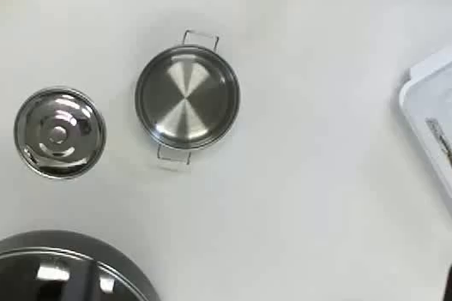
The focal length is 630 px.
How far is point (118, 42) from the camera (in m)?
0.64
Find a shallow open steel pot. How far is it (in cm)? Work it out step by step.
Position in the image: (188, 99)
Endpoints: (145, 128), (229, 64)
Span in pixels = sqrt((229 - 145)^2 + (128 - 64)^2) = 106 px
Real span: about 10.4 cm
Depth = focal length * real span / span in pixels = 630 * 10.4 / 106 = 61.8 cm
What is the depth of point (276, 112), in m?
0.65
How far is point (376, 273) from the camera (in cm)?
67.3
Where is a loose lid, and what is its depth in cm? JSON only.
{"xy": [59, 133], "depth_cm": 65.2}
